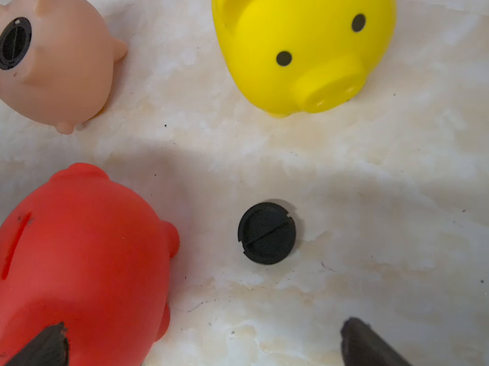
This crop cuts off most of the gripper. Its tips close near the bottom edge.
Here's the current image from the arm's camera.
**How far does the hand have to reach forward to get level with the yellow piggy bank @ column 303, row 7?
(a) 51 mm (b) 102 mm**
(b)

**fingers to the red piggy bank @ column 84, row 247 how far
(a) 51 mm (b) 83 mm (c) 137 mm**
(b)

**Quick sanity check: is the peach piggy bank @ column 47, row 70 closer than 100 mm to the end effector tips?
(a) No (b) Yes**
(a)

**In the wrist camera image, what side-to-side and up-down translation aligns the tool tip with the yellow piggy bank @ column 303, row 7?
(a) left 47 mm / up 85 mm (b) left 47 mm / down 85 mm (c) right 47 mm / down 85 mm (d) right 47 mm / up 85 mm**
(d)

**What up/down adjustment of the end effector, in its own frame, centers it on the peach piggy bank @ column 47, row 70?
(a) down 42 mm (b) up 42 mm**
(b)

